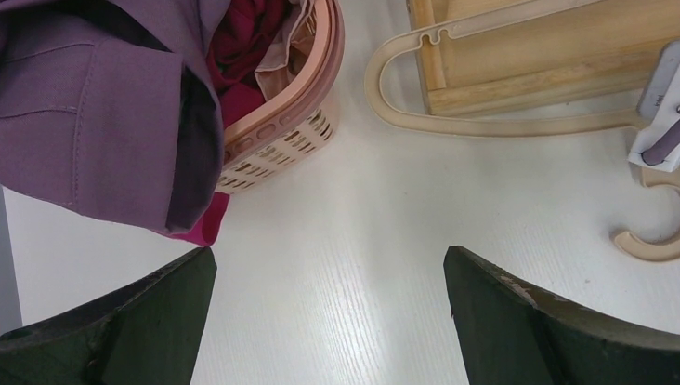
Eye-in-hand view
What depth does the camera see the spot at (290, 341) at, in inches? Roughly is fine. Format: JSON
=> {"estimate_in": 15}
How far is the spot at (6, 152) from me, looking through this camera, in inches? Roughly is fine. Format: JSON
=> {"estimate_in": 6}
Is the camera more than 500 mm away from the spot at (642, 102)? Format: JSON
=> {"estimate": false}
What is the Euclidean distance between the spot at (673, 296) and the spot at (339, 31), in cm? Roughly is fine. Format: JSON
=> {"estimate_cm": 34}
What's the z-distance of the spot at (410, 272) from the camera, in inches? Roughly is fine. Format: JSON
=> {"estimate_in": 14}
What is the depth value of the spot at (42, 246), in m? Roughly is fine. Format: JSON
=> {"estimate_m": 0.44}
